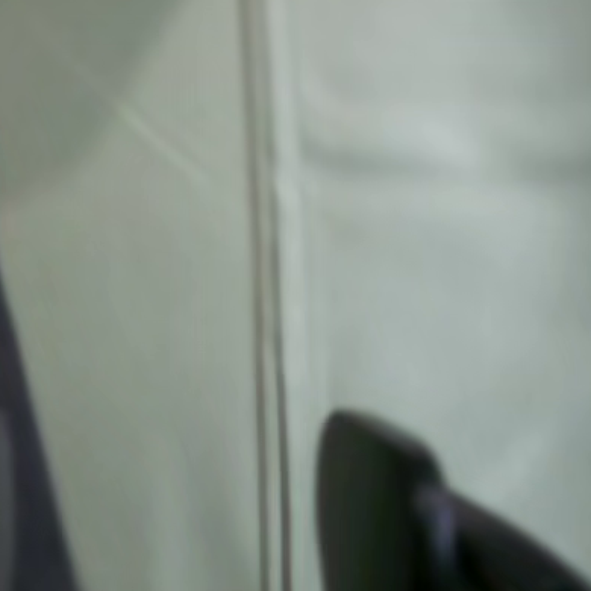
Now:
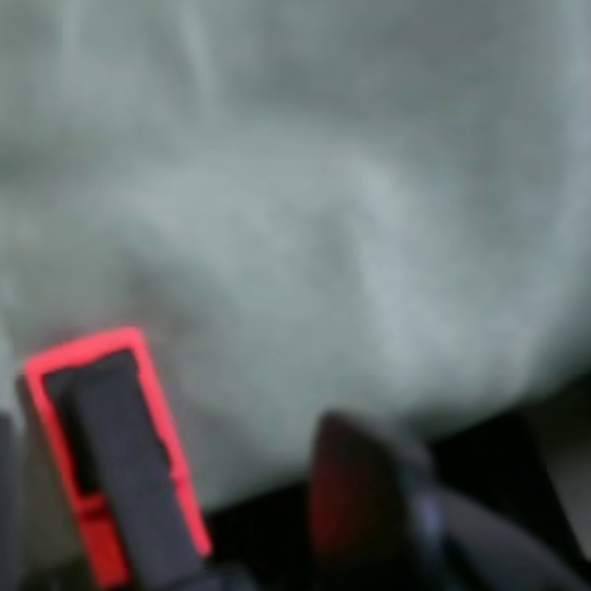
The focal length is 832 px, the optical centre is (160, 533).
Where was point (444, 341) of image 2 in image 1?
out of view
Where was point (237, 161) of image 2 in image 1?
out of view
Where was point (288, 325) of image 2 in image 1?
out of view
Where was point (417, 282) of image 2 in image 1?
out of view
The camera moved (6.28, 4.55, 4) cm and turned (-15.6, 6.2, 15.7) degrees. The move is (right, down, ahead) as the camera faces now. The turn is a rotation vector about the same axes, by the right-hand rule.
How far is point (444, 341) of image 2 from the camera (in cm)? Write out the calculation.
Same point in image 1: out of view, so can't triangulate
Depth by eye: about 19.8 cm
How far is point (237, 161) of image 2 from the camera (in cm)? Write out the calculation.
Same point in image 1: out of view, so can't triangulate
Depth by eye: about 19.8 cm
